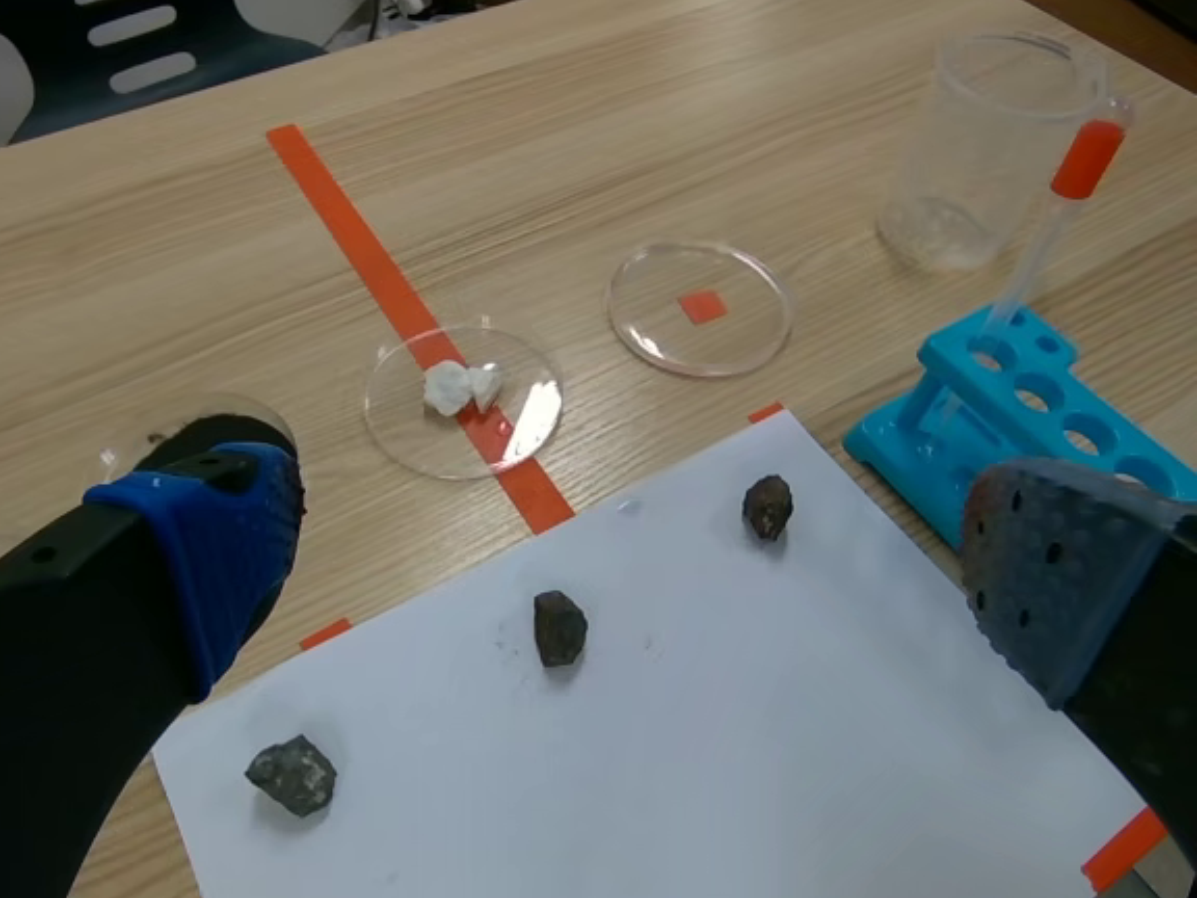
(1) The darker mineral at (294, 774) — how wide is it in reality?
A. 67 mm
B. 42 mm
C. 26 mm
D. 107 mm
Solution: C. 26 mm
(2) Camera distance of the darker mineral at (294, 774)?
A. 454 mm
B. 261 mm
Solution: B. 261 mm
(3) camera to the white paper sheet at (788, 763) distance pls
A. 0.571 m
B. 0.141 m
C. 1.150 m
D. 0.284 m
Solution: D. 0.284 m
